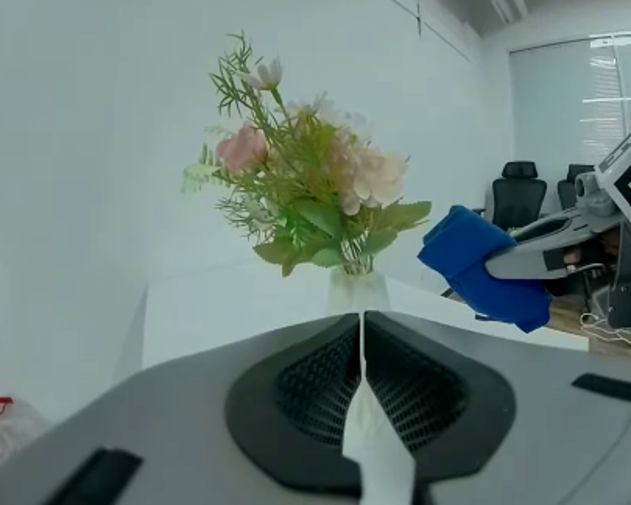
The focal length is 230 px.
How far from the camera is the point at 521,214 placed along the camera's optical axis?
148.9 centimetres

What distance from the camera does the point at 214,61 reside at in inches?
24.68

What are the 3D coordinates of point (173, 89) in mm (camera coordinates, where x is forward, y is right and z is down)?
(594, -471, -480)

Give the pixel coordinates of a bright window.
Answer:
[585,102]

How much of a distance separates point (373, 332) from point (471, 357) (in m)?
0.043

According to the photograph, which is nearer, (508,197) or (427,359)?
(427,359)

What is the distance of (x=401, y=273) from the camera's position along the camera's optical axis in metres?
1.331

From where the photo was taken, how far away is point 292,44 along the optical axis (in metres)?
0.734

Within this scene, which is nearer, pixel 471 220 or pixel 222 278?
pixel 471 220

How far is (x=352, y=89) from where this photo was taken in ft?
3.017

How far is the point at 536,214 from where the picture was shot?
1396 millimetres

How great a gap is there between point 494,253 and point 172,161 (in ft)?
2.681

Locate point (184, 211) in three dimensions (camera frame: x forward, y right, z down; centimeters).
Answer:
(71.1, -41.3, -11.4)

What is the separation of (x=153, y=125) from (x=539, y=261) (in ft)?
2.961

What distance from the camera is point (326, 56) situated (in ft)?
2.676

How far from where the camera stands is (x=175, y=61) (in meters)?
0.567

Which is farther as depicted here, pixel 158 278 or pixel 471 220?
pixel 158 278

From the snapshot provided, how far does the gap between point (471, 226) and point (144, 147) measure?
82.7 centimetres
